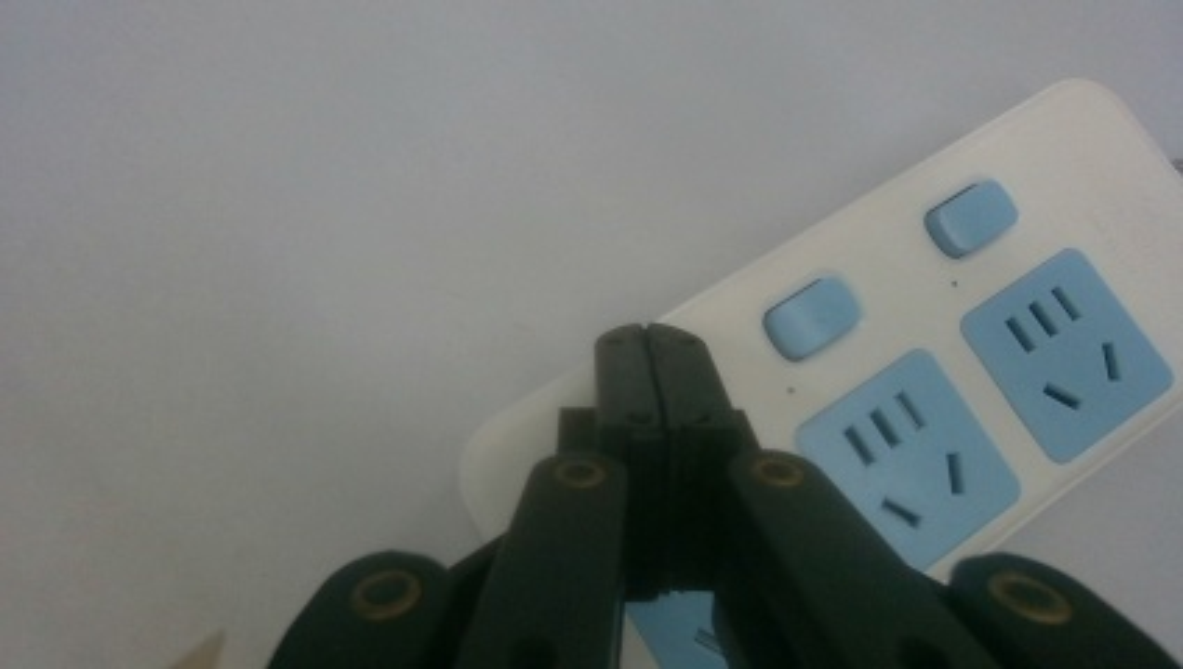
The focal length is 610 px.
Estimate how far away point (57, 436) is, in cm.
13.2
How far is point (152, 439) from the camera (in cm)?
13.4
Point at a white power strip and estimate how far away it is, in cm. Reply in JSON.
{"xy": [947, 341], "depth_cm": 12.0}
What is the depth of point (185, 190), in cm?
14.5
